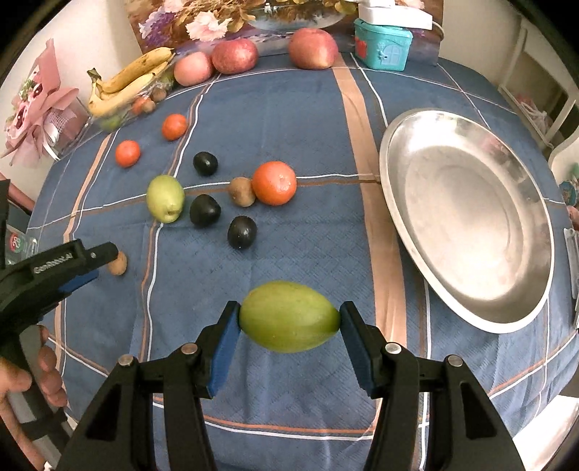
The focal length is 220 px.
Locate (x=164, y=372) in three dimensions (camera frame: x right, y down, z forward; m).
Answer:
(-0.047, 0.047, 0.065)

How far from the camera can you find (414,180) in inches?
6.97

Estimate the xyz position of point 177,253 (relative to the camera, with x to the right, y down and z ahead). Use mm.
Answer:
(-99, 4, 182)

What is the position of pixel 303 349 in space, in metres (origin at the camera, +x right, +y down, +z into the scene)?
(0.008, 0.051, 0.105)

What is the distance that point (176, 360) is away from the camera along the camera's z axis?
0.219 feet

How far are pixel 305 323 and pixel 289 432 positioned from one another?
0.348 feet

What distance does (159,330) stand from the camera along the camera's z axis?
0.525 feet

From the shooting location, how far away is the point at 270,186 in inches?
6.46

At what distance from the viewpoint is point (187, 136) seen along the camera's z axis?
0.766ft

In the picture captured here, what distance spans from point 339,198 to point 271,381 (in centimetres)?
15.5

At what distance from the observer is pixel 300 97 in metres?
0.223

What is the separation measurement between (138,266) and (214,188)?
10.9 cm

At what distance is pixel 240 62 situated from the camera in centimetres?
25.1

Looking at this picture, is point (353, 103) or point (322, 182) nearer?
point (322, 182)

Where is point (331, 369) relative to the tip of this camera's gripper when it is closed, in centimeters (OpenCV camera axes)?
(2.9, 4.9, 0.9)

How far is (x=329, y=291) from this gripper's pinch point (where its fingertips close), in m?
0.041

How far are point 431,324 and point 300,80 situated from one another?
1.038 feet

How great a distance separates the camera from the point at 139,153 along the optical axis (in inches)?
9.26

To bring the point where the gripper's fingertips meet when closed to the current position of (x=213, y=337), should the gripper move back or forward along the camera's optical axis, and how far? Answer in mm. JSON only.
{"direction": "back", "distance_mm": 46}

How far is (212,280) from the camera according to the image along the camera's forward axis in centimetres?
17.0

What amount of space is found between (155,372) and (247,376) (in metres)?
0.094

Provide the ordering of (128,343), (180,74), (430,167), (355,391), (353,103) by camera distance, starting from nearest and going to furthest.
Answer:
(355,391) → (128,343) → (430,167) → (353,103) → (180,74)

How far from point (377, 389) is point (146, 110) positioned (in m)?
0.447

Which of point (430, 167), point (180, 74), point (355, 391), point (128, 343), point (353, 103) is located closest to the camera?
point (355, 391)

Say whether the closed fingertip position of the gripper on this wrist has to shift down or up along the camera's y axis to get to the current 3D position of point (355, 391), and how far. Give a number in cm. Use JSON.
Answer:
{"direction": "down", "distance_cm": 6.5}

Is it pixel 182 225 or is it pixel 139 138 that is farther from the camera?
pixel 139 138

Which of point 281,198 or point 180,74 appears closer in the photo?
point 281,198
